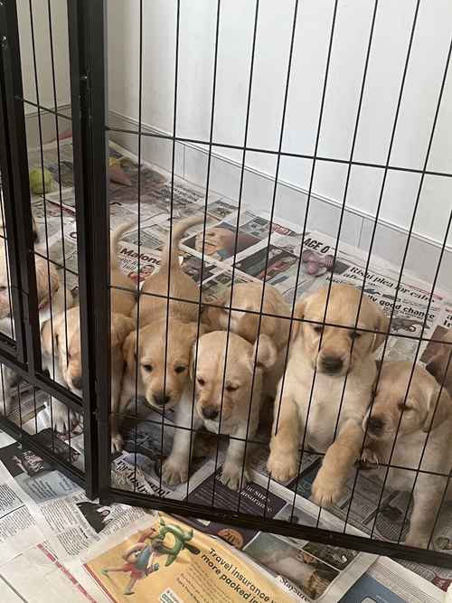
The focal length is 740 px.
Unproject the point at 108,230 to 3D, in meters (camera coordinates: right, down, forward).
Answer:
(-0.17, -0.10, 1.09)

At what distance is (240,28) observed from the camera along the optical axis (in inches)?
81.4

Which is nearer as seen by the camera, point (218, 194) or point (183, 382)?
point (183, 382)

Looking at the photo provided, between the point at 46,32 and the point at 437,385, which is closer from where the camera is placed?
the point at 437,385

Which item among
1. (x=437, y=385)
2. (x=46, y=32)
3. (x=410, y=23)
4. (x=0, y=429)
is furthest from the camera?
(x=46, y=32)

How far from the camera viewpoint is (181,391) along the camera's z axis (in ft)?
4.21

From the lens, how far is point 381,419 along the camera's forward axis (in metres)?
1.21

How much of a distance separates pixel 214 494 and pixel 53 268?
52 centimetres

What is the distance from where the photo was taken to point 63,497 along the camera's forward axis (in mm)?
1361

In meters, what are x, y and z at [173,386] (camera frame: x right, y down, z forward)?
(-0.09, 0.15, 1.27)

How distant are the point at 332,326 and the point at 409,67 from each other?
3.06ft

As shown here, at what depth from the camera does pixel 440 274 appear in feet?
5.96

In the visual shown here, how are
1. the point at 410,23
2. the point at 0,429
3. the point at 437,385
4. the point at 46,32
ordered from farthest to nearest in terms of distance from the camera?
the point at 46,32
the point at 410,23
the point at 0,429
the point at 437,385

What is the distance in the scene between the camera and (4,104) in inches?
46.9

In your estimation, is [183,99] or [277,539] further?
[183,99]

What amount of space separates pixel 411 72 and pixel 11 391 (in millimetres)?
1214

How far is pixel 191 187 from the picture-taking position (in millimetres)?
1798

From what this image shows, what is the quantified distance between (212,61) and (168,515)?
1.38m

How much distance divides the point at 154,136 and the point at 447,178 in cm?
104

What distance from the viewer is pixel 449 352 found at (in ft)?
4.35

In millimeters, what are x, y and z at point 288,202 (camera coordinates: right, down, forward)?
(179, -281, 2105)

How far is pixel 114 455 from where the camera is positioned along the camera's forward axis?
4.71ft

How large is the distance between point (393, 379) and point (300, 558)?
353 mm
